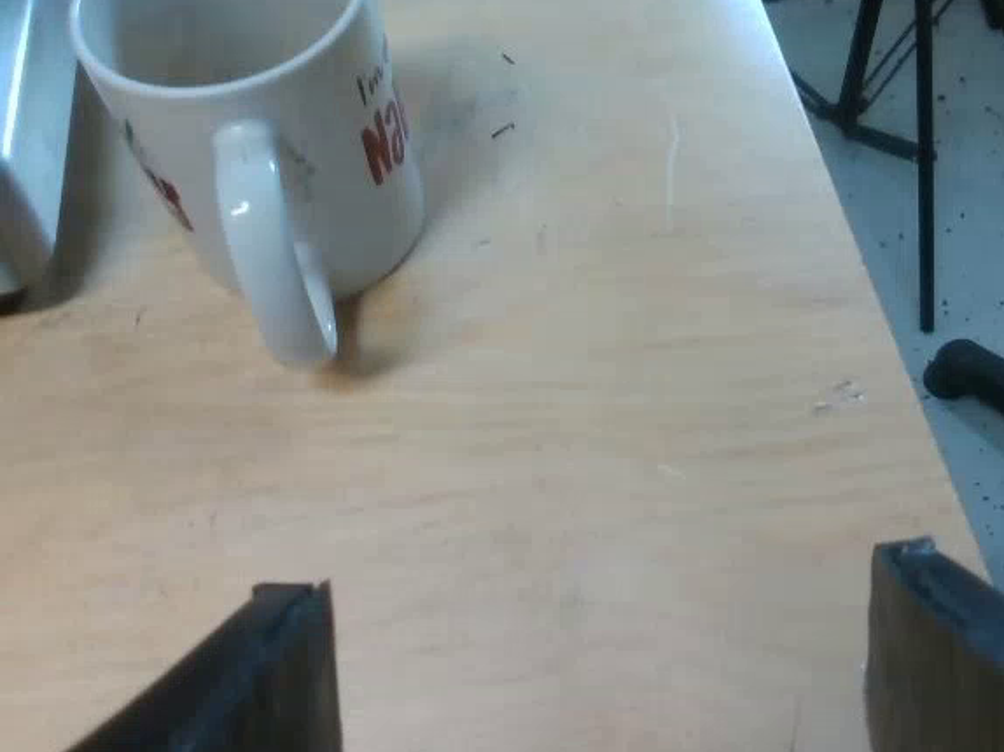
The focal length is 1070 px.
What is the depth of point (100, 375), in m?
0.345
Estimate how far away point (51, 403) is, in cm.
34.0
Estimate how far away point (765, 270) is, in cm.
35.7
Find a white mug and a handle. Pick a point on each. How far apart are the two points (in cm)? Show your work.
White mug: at (289, 91), depth ≈ 28.2 cm
Handle: at (282, 277), depth ≈ 27.9 cm
Difference in the image plane ≈ 4.9 cm
Depth difference = 28.2 − 27.9 = 0.3 cm
Straight-line distance = √(difference in the image plane² + depth difference²) = √(4.9² + 0.3²) = 4.9 cm
